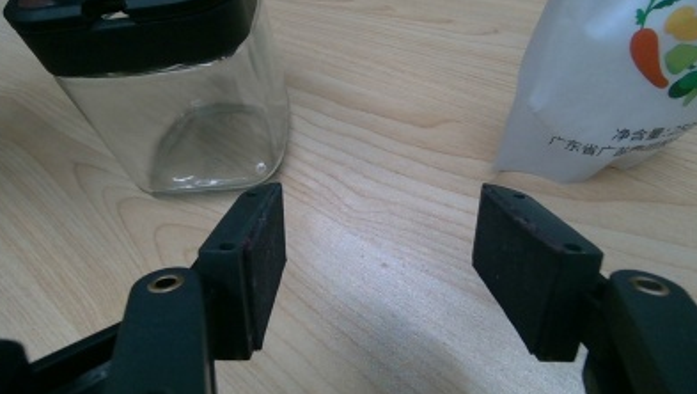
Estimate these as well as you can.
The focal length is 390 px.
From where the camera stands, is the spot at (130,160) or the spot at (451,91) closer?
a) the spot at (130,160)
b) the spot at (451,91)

a) the spot at (130,160)

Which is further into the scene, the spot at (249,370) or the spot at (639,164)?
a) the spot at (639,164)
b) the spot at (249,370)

a) the spot at (639,164)

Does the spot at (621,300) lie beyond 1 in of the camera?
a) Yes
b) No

a) Yes

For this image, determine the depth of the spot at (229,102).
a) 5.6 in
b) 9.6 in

a) 5.6 in

